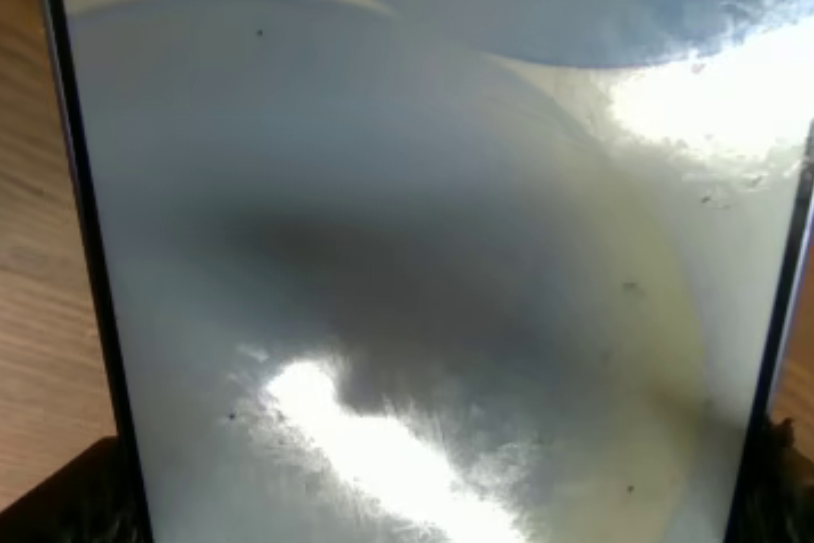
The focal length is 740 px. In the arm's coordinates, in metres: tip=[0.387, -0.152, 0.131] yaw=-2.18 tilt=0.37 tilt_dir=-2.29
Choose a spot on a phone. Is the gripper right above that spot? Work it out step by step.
Phone: at (450, 39)
Going straight down, the gripper lands at: (402, 482)
Offset right in the image ≈ 0.005 m
Offset up in the image ≈ 0.056 m
Image right, in the arm's axes = (cos(yaw), sin(yaw)) = (cos(-2.18), sin(-2.18)) = (-0.572, -0.820)
Image up, in the arm's axes = (-sin(yaw), cos(yaw)) = (0.820, -0.572)
Move = offset right · image right + offset up · image up = 0.005 · (-0.572, -0.820) + 0.056 · (0.820, -0.572) = (0.043, -0.036) m
Goal = tip + move = (0.387, -0.152) + (0.043, -0.036) = (0.430, -0.188) m
Distance to move = √(0.043² + (-0.036)²) = 0.056 m
Lined up (within 0.02 m)? 0.056 ≥ 0.02, so no
